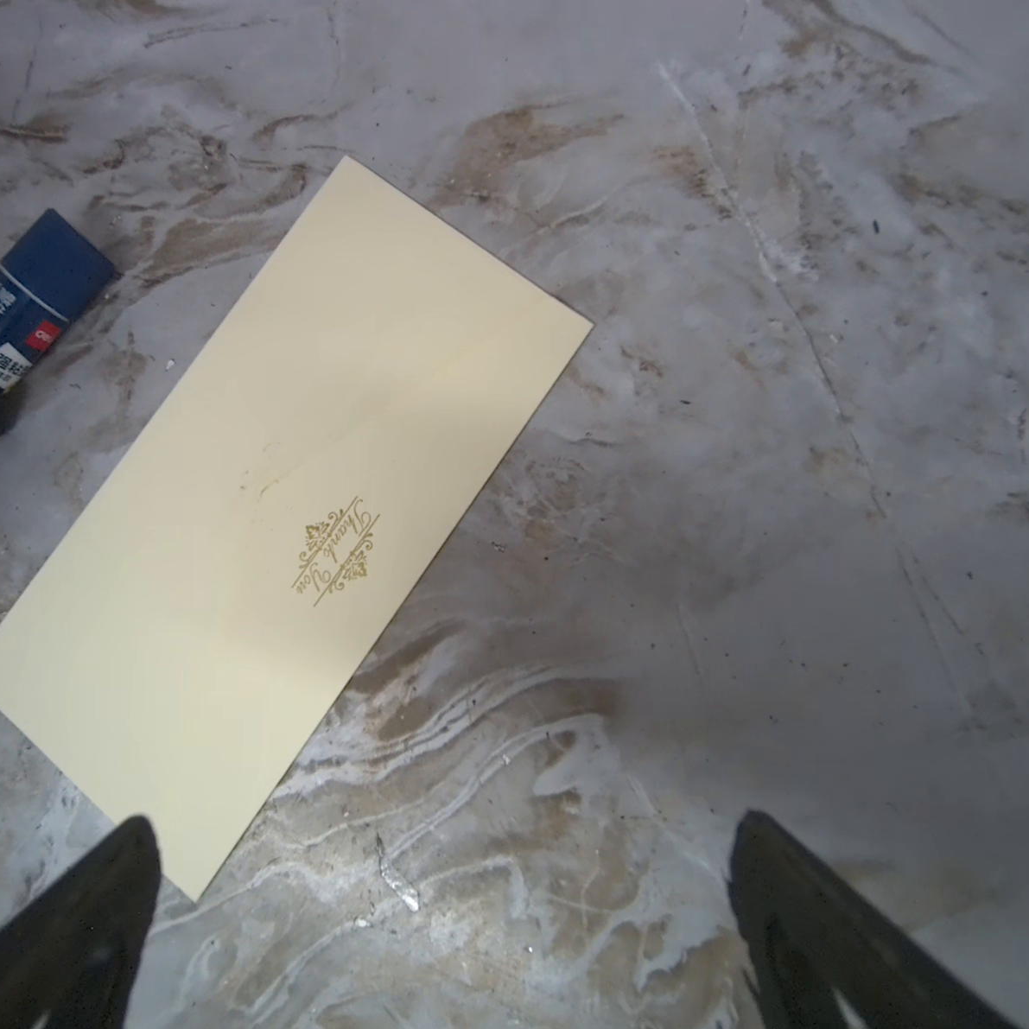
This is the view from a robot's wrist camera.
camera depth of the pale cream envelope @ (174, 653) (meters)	0.197
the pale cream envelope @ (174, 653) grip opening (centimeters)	10.9
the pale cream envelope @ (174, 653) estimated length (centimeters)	22.0
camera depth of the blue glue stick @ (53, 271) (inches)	8.0
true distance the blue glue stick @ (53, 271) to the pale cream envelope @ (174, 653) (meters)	0.131
